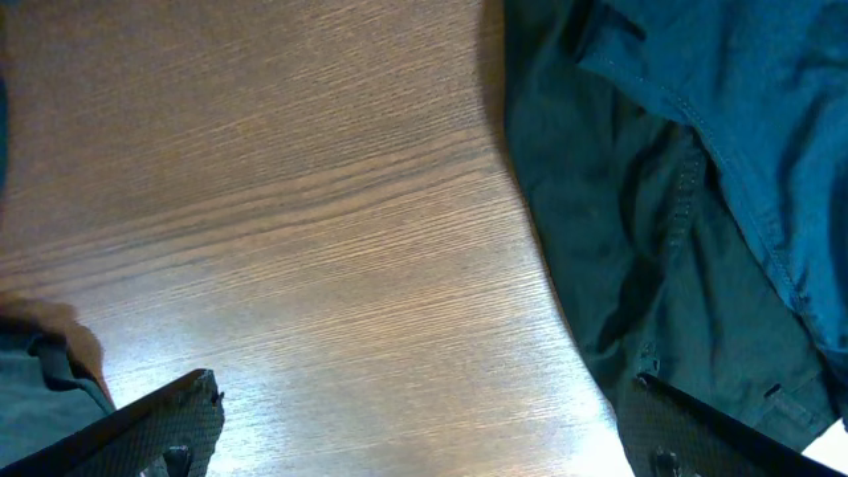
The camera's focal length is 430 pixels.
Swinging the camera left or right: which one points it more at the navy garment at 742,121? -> right
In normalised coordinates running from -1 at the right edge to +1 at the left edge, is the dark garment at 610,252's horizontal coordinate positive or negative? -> negative
